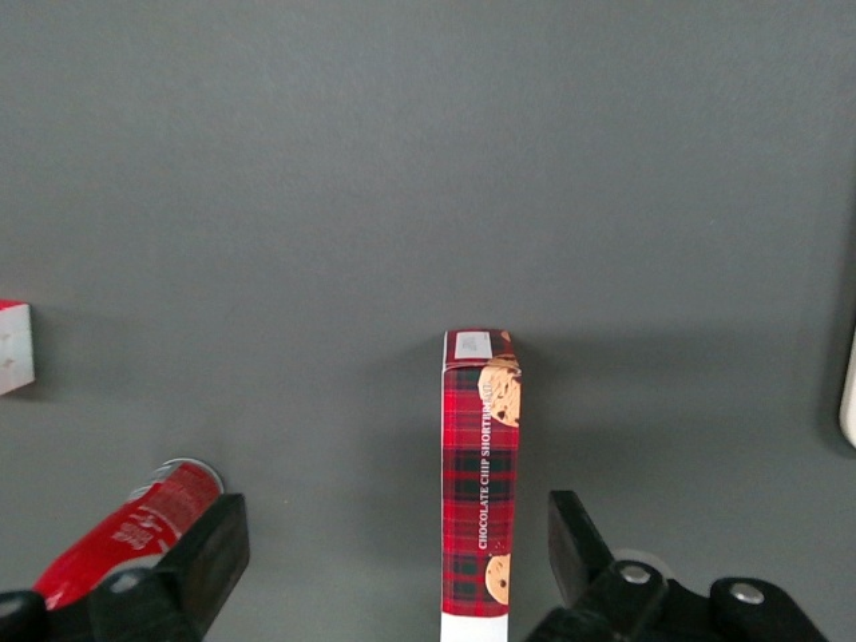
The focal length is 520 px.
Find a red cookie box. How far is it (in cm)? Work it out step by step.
Location: (480, 496)
Edges: (442, 485), (515, 485)
Size in pixels = 515 - 442 = 73 px
True size ≈ 3.8 cm
Distance from the camera = focal length · true size / size in pixels = 520 · 3.8 / 73 = 27.1 cm
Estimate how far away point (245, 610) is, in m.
0.388
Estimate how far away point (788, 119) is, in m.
0.304
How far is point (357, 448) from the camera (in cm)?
35.8
